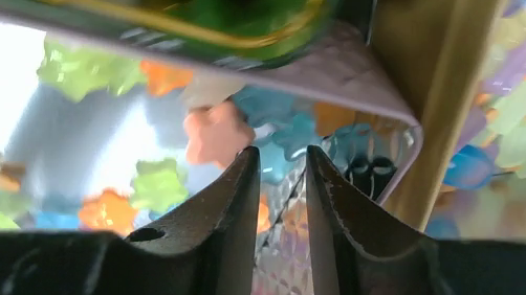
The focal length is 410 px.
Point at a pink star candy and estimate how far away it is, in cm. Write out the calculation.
Pixel: (217, 131)
Endpoints: (189, 138), (253, 132)
Size in the image = √((253 − 189)² + (138 − 132)²) = 64 px
Physical size ≈ 2.4 cm
Distance from the camera = focal length × physical size ÷ size in the image = 410 × 2.4 ÷ 64 = 15.4 cm
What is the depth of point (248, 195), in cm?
11.1
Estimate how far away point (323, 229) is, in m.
0.092
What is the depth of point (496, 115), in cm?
17.1
